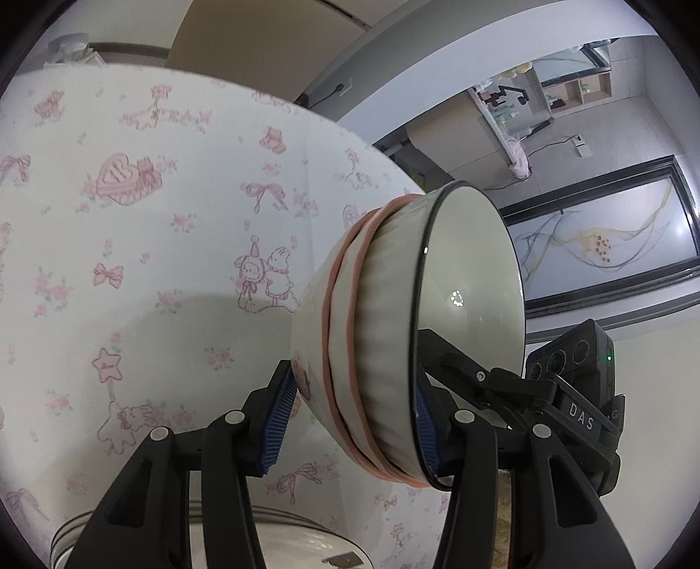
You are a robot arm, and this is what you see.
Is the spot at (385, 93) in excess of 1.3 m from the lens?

No

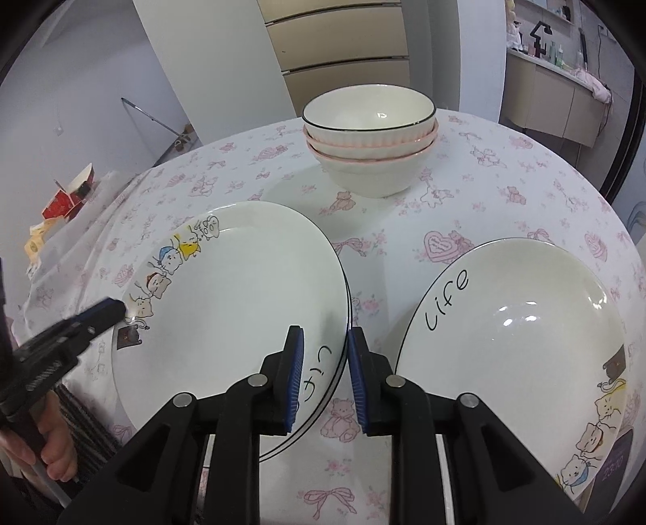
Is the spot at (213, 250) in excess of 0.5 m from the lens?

No

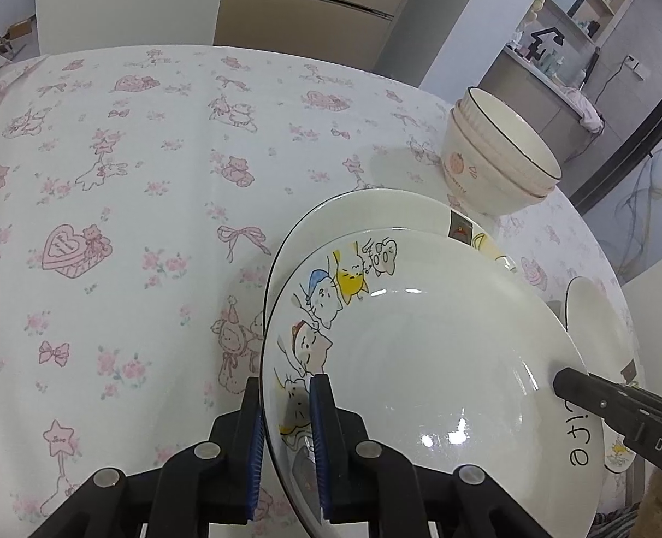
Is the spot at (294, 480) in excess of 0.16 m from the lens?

No

